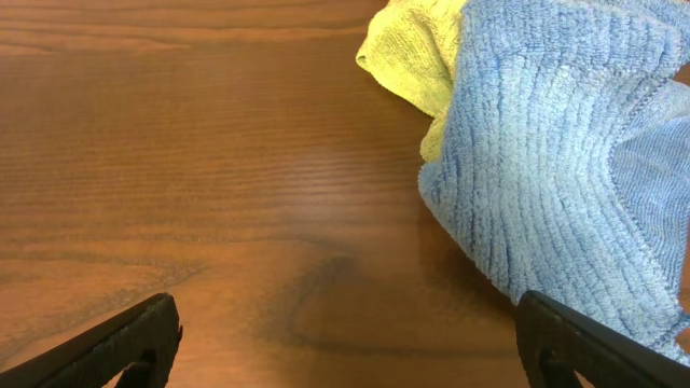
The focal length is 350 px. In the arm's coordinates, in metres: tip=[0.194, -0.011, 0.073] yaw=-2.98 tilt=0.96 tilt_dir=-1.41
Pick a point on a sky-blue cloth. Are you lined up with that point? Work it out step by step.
Sky-blue cloth: pixel (554, 188)
Going straight down, the gripper lands at: (340, 355)
Offset right in the picture: about 0.111 m
Offset up in the picture: about 0.077 m
Picture right, in the arm's axes = (cos(yaw), sin(yaw)) = (cos(-2.98), sin(-2.98)) = (-0.987, -0.161)
Picture up, in the arm's axes = (-sin(yaw), cos(yaw)) = (0.161, -0.987)
Move = offset right * picture right + offset up * picture up = 0.111 * (-0.987, -0.161) + 0.077 * (0.161, -0.987) = (-0.097, -0.094) m
Goal = tip + move = (0.194, -0.011) + (-0.097, -0.094) = (0.097, -0.105) m
Distance to move = sqrt((-0.097)^2 + (-0.094)^2) = 0.135 m
Lined up (within 0.02 m)? 0.135 >= 0.02, so no
